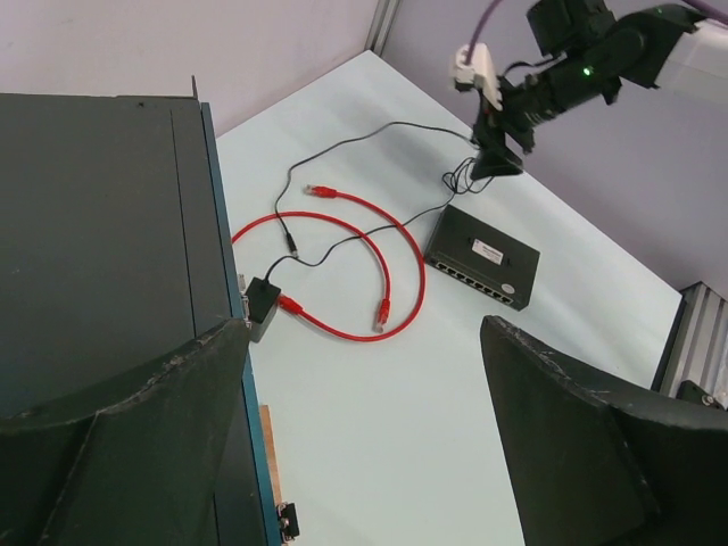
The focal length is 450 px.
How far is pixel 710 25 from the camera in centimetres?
40.0

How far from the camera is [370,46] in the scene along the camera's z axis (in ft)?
2.71

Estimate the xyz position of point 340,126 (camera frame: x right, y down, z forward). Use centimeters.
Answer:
(-4.3, -23.5, 69.6)

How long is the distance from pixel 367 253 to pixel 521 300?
223 millimetres

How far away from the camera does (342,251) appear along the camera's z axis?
0.59 metres

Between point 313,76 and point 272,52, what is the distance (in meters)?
0.14

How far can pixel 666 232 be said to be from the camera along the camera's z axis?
758 mm

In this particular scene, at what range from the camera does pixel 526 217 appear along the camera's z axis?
0.72m

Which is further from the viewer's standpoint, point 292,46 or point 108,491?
point 292,46

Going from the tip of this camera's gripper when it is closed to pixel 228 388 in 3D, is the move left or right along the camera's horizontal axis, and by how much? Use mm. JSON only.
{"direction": "left", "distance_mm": 39}

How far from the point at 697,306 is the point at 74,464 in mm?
900

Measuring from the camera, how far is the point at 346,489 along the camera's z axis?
0.46 m

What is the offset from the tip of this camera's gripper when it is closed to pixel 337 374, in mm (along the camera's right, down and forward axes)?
(-34, 95, 363)

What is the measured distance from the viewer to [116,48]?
0.41 meters

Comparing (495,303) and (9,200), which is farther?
(495,303)

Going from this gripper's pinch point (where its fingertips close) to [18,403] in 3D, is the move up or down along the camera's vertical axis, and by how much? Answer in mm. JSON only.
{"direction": "down", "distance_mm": 28}

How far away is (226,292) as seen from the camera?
0.20 meters

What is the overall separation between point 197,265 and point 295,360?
1.043 feet

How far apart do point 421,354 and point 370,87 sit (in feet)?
1.55

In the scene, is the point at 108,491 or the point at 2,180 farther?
the point at 2,180

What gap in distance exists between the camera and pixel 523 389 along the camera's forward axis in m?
0.11

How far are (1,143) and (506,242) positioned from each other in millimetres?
587

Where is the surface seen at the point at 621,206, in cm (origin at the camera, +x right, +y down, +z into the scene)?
(44.5, -12.3, 77.4)

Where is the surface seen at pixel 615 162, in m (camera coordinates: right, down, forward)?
(0.411, -0.190, 0.731)

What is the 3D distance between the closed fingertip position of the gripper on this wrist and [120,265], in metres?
0.12

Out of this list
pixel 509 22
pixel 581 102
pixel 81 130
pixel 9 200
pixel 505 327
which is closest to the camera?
pixel 505 327

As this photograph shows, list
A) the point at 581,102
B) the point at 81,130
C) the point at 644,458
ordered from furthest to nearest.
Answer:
the point at 581,102 > the point at 81,130 > the point at 644,458
